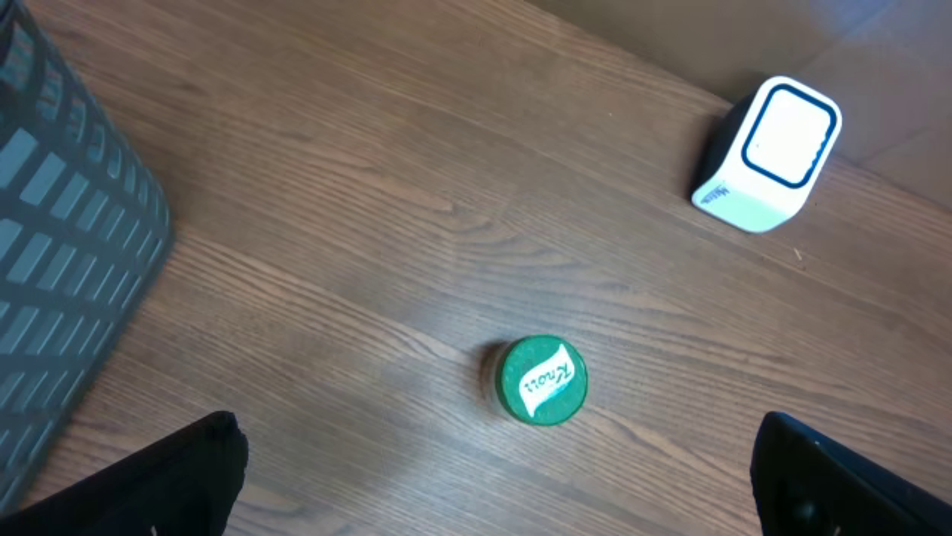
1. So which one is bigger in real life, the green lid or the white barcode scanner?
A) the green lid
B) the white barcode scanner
B
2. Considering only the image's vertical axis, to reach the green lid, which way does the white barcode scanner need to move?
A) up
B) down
B
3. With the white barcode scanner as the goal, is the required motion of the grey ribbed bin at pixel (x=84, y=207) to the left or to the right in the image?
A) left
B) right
B
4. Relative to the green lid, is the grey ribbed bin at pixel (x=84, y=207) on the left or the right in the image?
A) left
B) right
A
